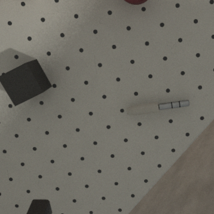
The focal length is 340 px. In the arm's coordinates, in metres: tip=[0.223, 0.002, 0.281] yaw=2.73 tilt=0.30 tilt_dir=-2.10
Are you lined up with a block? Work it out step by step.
Block: pixel (25, 82)
Where the gripper would land: (166, 89)
Error right in the image ~ -0.126 m
Error up in the image ~ 0.013 m
Image right, in the arm's axes = (cos(yaw), sin(yaw)) = (cos(2.73), sin(2.73)) = (-0.916, 0.400)
Image up, in the arm's axes = (-sin(yaw), cos(yaw)) = (-0.400, -0.916)
Move = error right * image right + error up * image up = -0.126 * (-0.916, 0.400) + 0.013 * (-0.400, -0.916) = (0.110, -0.062) m
New position = tip + move = (0.223, 0.002) + (0.110, -0.062) = (0.333, -0.060) m
Length of the move = sqrt(0.110**2 + (-0.062)**2) = 0.126 m
Lined up (within 0.02 m)? 0.126 >= 0.02, so no
